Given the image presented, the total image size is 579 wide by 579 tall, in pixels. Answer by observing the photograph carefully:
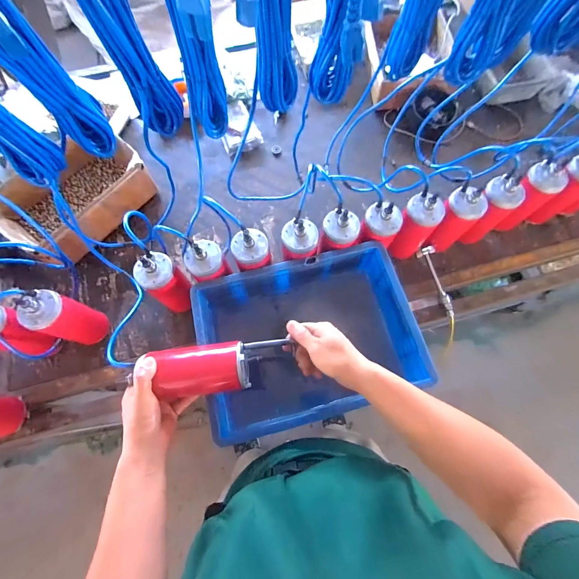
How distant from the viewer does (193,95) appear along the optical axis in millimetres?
417

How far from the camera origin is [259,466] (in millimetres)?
477

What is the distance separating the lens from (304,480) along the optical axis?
39.3 cm

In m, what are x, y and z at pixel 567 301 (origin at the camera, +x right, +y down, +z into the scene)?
(1.174, 0.050, 1.250)

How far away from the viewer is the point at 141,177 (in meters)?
0.739

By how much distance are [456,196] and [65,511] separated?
196.2cm

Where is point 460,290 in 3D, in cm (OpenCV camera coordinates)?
(83.2, 0.5, 143.9)

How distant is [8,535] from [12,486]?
0.195m

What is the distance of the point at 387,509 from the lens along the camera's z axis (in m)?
0.310

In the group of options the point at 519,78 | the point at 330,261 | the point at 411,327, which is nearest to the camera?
the point at 411,327

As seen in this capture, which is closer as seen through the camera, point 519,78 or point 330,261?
point 330,261

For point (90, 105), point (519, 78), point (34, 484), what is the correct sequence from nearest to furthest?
1. point (90, 105)
2. point (519, 78)
3. point (34, 484)

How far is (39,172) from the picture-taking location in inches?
17.70

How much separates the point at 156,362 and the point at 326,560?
33.4 centimetres

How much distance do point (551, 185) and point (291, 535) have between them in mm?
780

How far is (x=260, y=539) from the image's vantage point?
29.5 cm

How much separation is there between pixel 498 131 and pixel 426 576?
1.085 meters

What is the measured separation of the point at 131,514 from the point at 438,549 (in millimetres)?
352

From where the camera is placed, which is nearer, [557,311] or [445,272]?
[445,272]

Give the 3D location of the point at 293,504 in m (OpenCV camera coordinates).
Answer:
(0.004, 0.246, 0.337)

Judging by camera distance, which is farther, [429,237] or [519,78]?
[519,78]

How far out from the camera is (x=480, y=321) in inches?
52.45

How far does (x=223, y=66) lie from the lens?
0.857m
